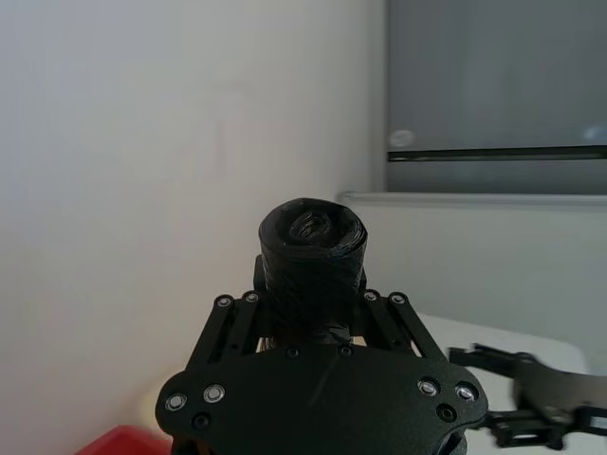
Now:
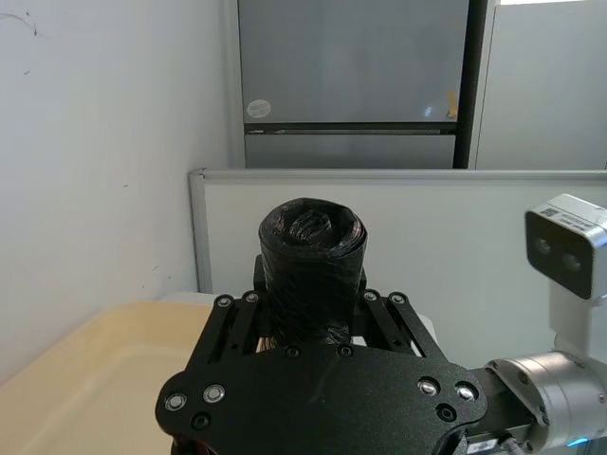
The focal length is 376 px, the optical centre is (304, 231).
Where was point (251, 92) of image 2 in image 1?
[395, 122]
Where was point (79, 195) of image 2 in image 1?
[262, 209]
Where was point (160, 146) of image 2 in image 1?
[318, 172]
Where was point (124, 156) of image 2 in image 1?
[293, 180]
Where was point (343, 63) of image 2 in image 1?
[489, 92]
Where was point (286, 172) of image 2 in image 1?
[428, 195]
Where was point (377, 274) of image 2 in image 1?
[519, 301]
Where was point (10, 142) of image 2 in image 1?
[228, 169]
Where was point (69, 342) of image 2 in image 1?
hidden
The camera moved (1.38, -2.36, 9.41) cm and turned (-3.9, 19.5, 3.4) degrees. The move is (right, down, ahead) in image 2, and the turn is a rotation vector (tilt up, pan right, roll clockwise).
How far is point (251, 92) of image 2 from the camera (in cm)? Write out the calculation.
In image 1: (395, 122)
Lens distortion: small
Corrected for the turn = (395, 122) rotated by (3.9, -19.5, -3.4) degrees = (258, 95)
Shift in x = 258 - 251 = 7 px, too small to triangulate
Estimated depth ≈ 107.3 cm
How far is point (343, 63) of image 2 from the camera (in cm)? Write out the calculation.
In image 1: (489, 92)
Lens distortion: small
Corrected for the turn = (489, 92) rotated by (3.9, -19.5, -3.4) degrees = (343, 70)
Shift in y = 70 - 63 = 7 px, too small to triangulate
Estimated depth ≈ 102.6 cm
